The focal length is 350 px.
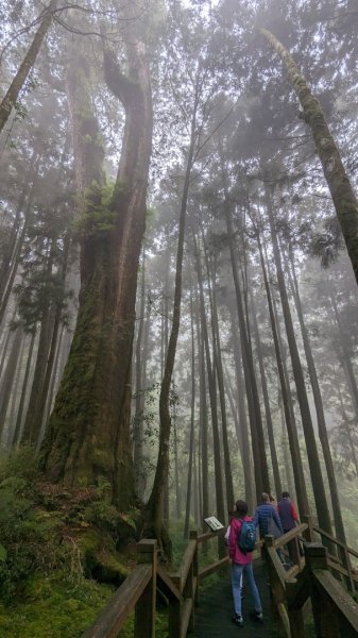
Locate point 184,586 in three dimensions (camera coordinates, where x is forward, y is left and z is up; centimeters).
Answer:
(412, -6, -317)

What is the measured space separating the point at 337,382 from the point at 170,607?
24.5m

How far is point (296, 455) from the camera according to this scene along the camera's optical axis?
9977mm

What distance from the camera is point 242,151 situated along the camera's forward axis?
39.4 feet

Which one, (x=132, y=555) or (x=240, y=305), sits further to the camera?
(x=240, y=305)

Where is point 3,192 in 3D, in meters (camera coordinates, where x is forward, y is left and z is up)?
(14.80, 7.46, 5.36)

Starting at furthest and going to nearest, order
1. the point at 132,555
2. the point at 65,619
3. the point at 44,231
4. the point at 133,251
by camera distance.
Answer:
the point at 44,231
the point at 133,251
the point at 132,555
the point at 65,619

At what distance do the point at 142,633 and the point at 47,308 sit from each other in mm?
9657

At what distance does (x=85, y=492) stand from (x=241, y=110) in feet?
49.8

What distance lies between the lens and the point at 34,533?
4168mm

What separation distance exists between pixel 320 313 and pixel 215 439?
15.5m

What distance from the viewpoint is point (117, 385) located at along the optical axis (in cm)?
729

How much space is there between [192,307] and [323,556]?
54.0 feet

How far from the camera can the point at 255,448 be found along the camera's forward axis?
35.6ft

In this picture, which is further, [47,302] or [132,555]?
[47,302]

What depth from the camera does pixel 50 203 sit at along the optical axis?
40.8ft

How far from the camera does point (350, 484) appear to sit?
33.7 metres

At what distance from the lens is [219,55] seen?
32.1 feet

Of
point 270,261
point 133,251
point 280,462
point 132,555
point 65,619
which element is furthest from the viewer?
point 280,462

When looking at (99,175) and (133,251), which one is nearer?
(133,251)

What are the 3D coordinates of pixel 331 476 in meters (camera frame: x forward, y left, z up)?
(12.65, -5.56, -5.74)

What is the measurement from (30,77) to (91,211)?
364cm

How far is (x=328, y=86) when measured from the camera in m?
10.2
